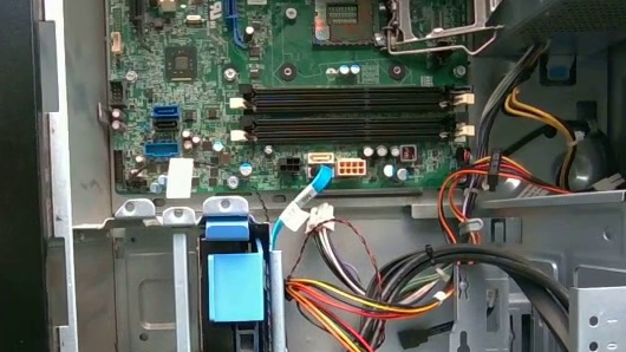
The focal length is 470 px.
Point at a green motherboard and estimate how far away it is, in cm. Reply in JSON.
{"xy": [252, 70], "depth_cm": 31.1}
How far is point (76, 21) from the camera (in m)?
0.254
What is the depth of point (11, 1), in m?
0.155
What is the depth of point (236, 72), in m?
0.311
